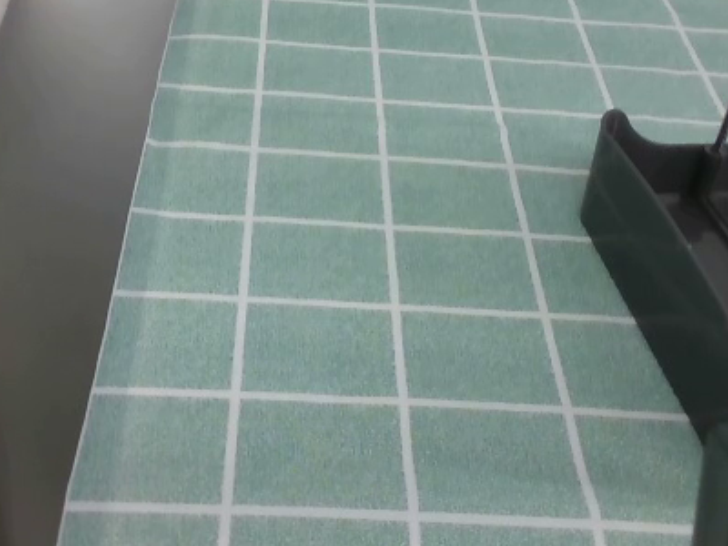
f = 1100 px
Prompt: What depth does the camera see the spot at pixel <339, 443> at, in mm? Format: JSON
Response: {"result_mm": 331}

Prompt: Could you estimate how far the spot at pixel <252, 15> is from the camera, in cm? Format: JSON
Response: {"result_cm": 53.3}

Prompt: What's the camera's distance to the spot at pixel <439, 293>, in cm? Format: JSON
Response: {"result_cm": 38.6}

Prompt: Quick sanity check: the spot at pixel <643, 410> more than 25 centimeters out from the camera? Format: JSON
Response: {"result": true}

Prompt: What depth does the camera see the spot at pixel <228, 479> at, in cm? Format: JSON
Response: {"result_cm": 31.8}

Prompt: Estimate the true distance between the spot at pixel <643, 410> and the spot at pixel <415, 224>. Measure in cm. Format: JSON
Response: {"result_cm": 11.2}

